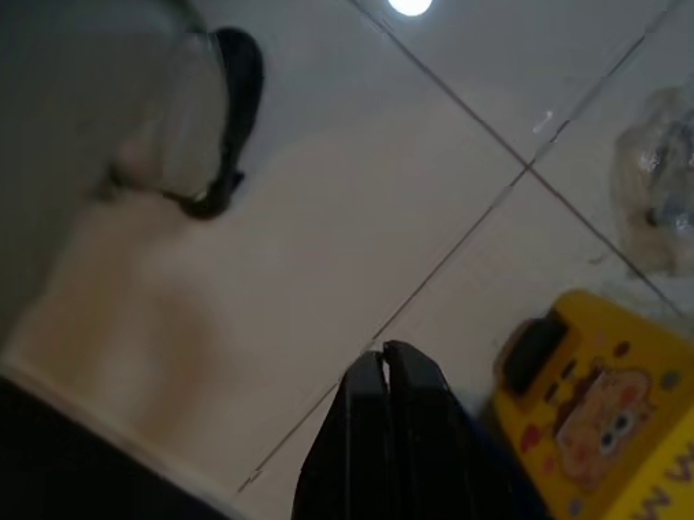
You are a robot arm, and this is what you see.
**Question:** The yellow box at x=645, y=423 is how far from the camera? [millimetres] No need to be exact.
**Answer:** Around 453mm

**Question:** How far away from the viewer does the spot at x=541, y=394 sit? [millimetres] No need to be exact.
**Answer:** Around 614mm

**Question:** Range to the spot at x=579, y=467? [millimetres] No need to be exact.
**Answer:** Around 503mm

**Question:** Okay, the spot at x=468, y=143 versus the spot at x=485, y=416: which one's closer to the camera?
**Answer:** The spot at x=468, y=143

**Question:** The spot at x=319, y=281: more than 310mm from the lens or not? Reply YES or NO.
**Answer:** YES

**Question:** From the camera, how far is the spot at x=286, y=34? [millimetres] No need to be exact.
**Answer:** Around 576mm

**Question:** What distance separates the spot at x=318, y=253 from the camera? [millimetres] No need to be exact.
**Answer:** Around 643mm

